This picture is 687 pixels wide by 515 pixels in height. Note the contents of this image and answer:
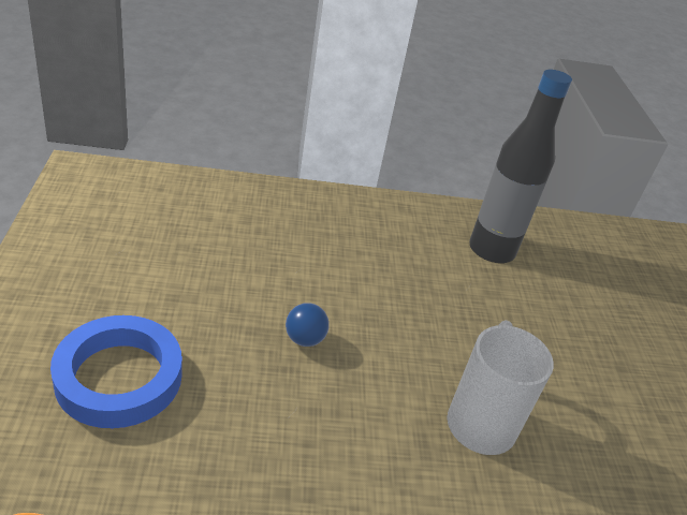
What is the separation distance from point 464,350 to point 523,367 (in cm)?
10.0

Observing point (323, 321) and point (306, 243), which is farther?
point (306, 243)

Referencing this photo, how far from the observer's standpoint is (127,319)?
65.0 centimetres

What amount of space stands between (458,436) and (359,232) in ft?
0.99

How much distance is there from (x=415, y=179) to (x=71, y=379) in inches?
86.09

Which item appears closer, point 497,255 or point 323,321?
point 323,321

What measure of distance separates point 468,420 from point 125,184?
1.645 ft

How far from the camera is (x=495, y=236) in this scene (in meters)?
0.82

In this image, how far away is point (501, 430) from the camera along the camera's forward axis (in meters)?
0.60

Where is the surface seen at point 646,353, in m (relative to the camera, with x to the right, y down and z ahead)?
(0.331, 0.105, 0.758)

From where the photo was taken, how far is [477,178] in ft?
9.03

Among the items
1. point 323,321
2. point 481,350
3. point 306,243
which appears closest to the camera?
point 481,350

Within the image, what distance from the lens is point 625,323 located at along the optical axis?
0.79 m

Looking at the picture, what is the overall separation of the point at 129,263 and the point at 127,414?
210mm

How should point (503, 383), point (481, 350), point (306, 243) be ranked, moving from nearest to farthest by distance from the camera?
1. point (503, 383)
2. point (481, 350)
3. point (306, 243)

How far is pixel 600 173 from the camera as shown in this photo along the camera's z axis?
1.69 m

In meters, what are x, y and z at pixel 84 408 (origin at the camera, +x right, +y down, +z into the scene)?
(-0.213, 0.124, 0.571)

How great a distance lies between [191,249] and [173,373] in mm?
200

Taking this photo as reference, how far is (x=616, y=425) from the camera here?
0.67 m

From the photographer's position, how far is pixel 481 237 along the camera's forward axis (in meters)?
0.83

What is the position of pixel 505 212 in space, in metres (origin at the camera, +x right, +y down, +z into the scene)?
(0.185, -0.051, 0.794)

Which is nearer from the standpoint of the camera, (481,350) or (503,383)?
(503,383)

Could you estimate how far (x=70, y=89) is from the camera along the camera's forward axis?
2.36 metres
